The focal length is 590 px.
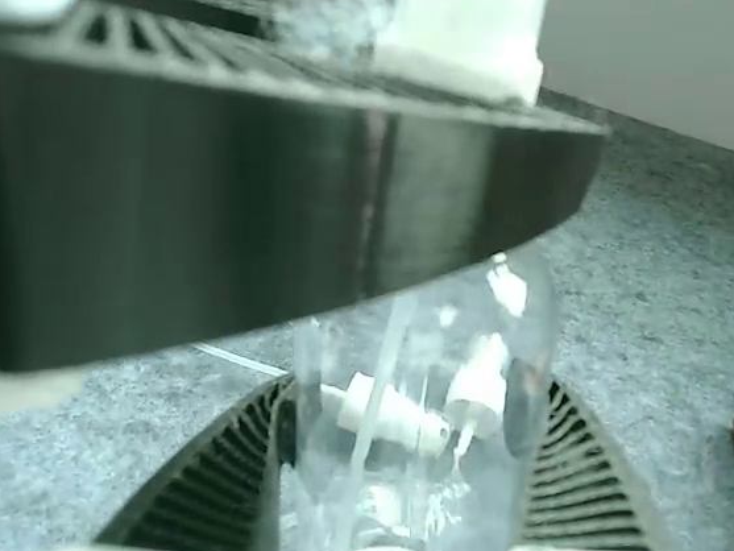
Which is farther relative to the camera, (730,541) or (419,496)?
(730,541)

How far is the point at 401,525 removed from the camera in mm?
109

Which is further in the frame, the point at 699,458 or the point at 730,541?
the point at 699,458

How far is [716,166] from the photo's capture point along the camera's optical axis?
1.255 feet

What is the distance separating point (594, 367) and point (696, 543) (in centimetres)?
7.7

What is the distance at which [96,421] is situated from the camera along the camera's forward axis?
0.751 ft

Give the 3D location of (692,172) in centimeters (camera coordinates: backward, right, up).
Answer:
(-37.7, 21.1, 6.7)

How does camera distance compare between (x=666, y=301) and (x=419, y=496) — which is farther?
(x=666, y=301)

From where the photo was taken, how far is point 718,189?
0.364 metres

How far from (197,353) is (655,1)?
1.180 feet

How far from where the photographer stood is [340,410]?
10.2 centimetres

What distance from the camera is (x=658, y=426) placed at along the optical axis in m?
0.235

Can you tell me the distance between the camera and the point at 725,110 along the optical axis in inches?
15.33

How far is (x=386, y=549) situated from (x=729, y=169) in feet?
1.234

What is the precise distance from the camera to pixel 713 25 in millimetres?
368

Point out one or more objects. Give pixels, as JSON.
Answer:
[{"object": "clear bottle", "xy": [417, 344]}]

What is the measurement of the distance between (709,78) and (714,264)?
152 mm

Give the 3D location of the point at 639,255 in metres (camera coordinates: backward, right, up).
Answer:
(-0.314, 0.146, 0.011)
